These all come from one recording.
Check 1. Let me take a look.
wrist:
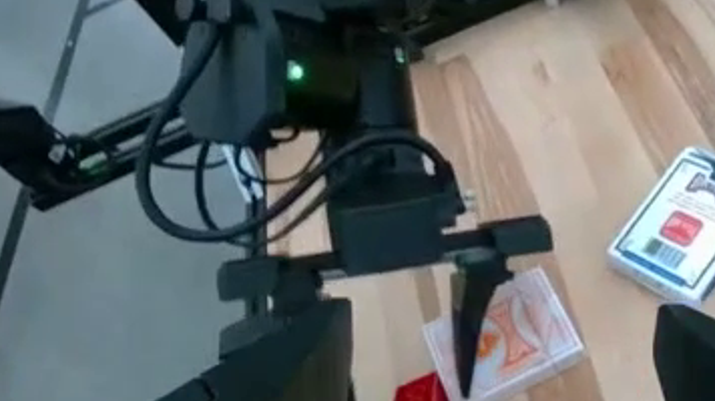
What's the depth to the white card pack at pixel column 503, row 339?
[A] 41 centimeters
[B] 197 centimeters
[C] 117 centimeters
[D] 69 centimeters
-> A
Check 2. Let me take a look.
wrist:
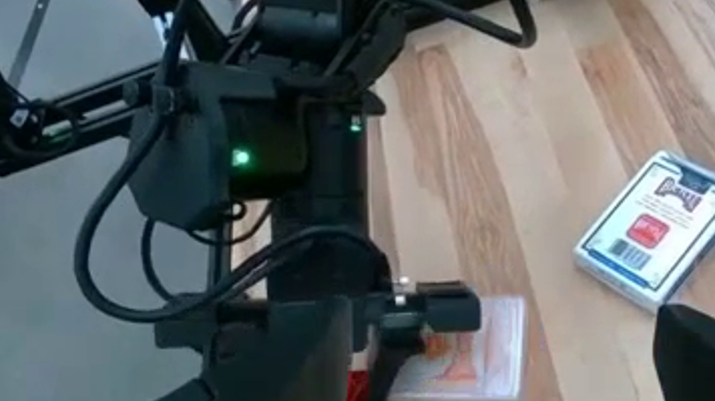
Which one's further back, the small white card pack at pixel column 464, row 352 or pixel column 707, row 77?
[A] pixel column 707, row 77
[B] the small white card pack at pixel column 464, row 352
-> A
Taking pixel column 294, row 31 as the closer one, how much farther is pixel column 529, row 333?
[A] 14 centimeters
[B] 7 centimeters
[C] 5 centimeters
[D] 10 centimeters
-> B
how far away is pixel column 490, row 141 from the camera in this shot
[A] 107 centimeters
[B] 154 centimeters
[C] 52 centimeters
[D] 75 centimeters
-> C
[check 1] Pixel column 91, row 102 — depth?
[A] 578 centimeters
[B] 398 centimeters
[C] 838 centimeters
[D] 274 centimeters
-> D
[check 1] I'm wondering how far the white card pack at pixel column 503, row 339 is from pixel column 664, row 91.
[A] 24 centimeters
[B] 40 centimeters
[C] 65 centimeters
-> A
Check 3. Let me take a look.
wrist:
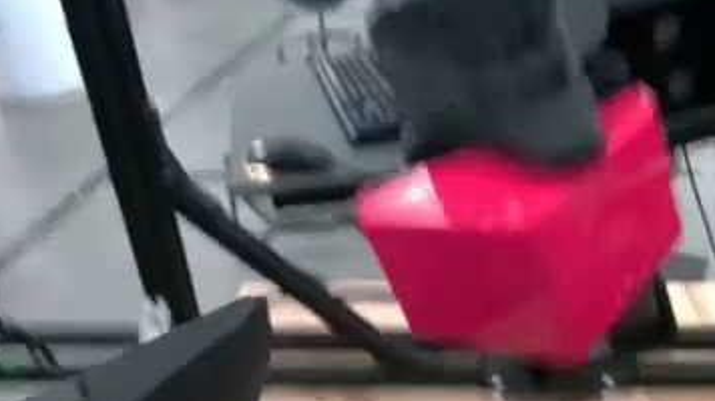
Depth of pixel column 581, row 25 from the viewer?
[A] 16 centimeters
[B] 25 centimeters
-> A
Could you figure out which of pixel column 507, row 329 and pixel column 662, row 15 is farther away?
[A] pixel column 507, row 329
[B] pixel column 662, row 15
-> B
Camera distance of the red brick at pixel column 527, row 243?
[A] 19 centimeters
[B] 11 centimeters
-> B
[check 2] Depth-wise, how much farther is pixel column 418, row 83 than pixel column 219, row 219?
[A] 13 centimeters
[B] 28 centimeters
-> B
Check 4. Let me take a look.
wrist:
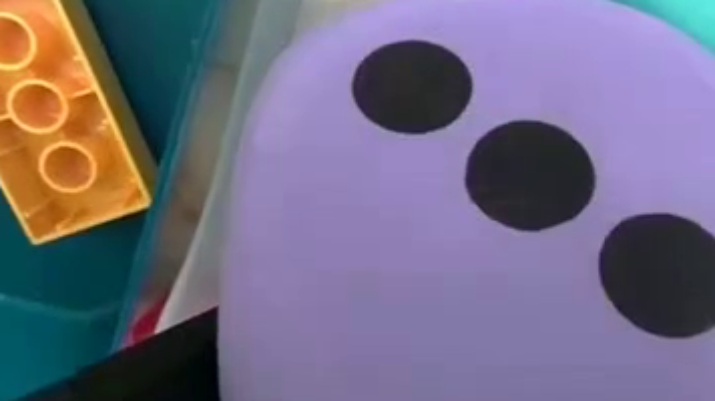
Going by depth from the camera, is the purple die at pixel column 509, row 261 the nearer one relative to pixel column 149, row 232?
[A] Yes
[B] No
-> A
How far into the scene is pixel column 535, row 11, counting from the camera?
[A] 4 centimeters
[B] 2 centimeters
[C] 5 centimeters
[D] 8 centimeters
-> D
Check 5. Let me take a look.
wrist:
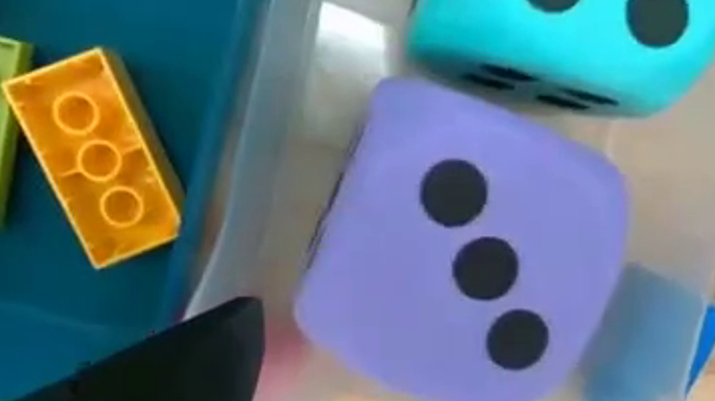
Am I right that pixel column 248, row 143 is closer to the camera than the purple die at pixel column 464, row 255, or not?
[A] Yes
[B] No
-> B
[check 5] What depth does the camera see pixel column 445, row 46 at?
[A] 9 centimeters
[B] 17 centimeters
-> B
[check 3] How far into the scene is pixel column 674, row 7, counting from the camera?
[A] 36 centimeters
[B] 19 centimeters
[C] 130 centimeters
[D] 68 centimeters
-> B
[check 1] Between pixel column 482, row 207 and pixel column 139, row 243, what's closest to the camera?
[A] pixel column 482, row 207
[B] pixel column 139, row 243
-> A
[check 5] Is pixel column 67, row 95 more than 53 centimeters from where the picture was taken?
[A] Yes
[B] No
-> B
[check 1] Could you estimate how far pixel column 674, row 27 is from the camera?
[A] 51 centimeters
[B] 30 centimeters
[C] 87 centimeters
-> A
